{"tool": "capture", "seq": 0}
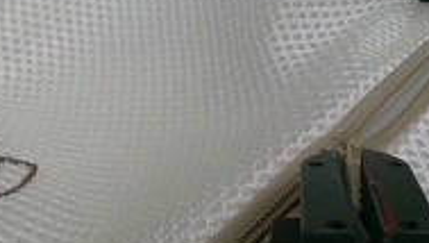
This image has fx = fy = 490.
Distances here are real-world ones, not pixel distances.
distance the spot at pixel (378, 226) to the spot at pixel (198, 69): 6 inches
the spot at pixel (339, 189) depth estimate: 3 inches
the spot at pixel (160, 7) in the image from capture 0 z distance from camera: 10 inches
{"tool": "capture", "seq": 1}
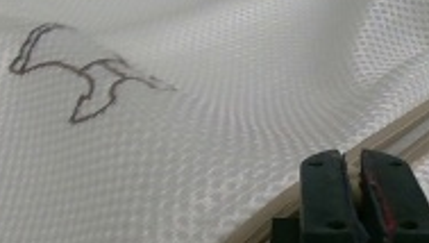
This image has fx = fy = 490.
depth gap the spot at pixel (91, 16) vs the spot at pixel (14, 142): 3 inches
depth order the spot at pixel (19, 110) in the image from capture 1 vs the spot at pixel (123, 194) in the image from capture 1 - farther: the spot at pixel (19, 110) in the image from capture 1
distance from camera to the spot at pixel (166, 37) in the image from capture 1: 12 inches
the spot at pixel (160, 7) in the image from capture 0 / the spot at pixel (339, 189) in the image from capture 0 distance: 7 inches
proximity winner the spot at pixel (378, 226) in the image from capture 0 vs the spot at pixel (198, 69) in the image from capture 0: the spot at pixel (378, 226) in the image from capture 0
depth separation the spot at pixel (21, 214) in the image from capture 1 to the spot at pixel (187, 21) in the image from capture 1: 4 inches
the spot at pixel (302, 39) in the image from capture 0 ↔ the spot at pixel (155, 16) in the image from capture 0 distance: 3 inches
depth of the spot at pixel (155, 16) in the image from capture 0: 10 inches
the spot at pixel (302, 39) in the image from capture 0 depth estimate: 8 inches
